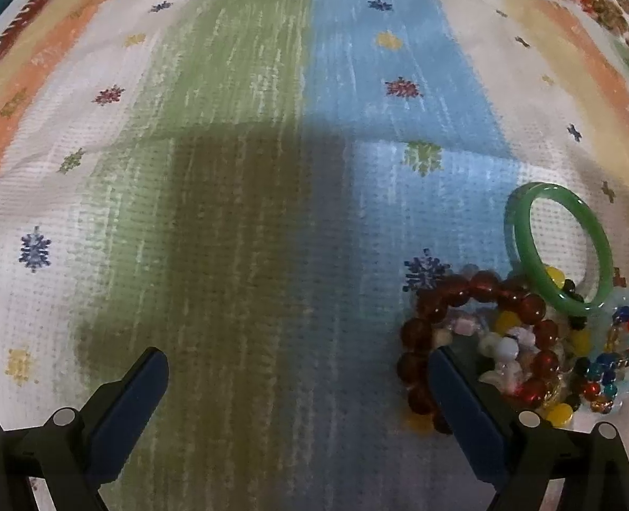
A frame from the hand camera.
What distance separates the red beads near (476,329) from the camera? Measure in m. 0.121 metres
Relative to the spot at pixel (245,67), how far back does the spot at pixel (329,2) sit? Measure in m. 0.033 metres
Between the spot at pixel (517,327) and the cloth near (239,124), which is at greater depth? the cloth near (239,124)
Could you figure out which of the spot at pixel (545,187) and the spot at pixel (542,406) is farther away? the spot at pixel (545,187)
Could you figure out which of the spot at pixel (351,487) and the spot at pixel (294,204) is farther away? the spot at pixel (294,204)
